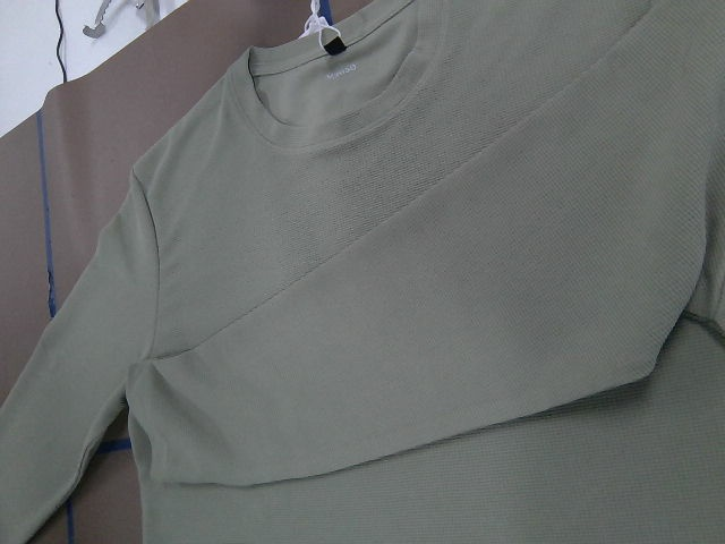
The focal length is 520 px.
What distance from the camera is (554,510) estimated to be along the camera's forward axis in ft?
1.008

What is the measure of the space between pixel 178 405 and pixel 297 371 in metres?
0.128

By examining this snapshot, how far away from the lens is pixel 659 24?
304mm

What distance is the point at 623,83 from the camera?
31.1 centimetres

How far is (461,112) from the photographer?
36.1 centimetres

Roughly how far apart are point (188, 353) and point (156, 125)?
0.229 m

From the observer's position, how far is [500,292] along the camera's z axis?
33.3 cm

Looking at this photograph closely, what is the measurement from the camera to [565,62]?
33.0 centimetres

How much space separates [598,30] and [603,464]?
0.260m

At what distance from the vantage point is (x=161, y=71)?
522 mm

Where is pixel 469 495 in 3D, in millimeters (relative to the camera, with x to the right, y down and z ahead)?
(67, 143, 332)

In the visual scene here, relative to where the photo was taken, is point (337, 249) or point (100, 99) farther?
point (100, 99)

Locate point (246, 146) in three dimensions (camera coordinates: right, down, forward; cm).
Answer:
(-10.2, -10.8, 45.6)

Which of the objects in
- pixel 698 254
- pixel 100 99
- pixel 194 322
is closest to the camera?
pixel 698 254

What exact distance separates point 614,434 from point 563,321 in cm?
6.9

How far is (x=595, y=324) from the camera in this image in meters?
0.301

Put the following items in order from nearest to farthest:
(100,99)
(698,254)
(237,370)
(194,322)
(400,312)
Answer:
1. (698,254)
2. (400,312)
3. (237,370)
4. (194,322)
5. (100,99)

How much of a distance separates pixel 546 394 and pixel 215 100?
37.5 cm

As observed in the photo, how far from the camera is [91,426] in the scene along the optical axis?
490 millimetres

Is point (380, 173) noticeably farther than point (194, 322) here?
No

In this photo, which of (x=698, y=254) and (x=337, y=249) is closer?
(x=698, y=254)

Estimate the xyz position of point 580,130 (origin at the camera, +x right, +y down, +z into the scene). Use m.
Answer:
(0.133, -0.085, 0.321)

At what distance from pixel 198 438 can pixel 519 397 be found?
10.56 inches
